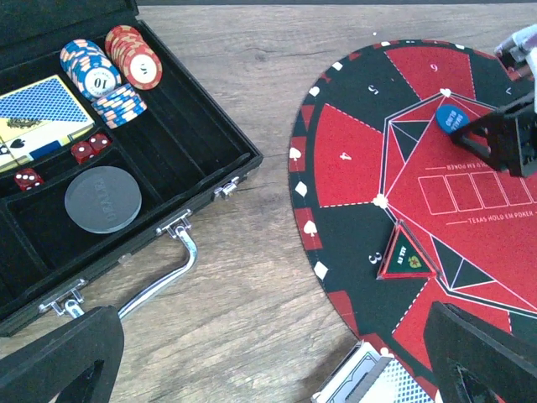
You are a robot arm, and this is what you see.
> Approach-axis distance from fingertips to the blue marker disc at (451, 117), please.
349 millimeters
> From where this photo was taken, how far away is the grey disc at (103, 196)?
281 millimeters
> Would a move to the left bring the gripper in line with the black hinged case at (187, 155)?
Yes
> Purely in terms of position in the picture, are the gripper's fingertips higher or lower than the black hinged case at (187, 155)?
Lower
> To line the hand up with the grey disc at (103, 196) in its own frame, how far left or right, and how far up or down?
146 millimeters left, 41 millimeters down
